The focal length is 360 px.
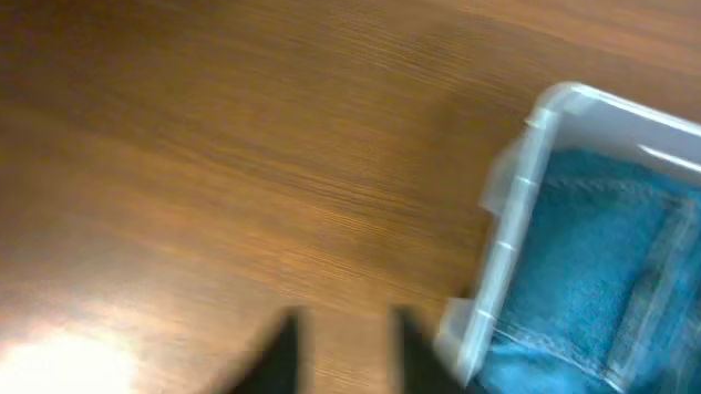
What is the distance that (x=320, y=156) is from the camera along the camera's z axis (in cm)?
41.0

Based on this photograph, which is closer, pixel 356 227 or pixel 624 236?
pixel 624 236

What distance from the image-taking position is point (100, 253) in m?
0.392

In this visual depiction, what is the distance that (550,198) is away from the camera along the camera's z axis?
0.880ft

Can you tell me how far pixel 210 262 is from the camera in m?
0.390

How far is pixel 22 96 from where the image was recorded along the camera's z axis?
0.422 m

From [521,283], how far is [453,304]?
13.6cm

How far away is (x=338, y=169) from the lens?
40.7 cm

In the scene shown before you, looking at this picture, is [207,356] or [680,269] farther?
[207,356]

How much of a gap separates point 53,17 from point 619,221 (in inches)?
25.03

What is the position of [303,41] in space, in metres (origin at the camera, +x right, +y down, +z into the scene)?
(-0.056, -0.188, 0.433)

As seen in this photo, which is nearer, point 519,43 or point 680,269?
point 680,269

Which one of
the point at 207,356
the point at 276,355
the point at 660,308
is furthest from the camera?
the point at 207,356

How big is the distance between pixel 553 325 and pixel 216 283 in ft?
1.041

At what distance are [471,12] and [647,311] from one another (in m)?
0.364

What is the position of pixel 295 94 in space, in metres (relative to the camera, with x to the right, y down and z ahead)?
(-0.065, -0.120, 0.422)

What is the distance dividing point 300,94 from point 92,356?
361mm

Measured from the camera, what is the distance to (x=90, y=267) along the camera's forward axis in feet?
1.279

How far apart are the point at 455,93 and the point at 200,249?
339 millimetres

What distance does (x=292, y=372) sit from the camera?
6.7 cm

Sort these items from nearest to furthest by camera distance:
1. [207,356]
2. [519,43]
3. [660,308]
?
[660,308]
[207,356]
[519,43]

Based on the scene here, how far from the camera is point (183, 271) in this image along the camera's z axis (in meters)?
0.389

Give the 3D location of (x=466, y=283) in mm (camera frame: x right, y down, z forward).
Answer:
(125, 94, 386)
